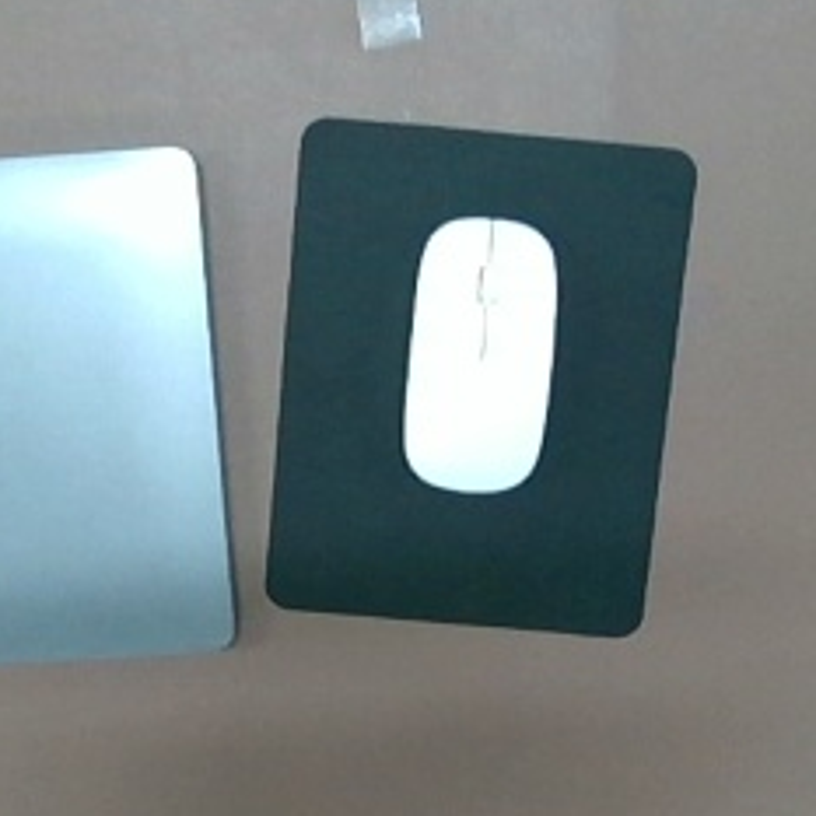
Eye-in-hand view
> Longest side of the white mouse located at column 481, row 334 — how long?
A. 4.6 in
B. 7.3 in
A.
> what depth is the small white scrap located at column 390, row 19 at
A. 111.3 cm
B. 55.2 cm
B.
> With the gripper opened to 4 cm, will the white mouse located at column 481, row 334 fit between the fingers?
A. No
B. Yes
A.
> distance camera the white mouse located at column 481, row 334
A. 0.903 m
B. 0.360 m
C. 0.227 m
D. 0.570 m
D.
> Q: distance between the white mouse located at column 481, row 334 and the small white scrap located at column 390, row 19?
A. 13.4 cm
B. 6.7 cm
A.
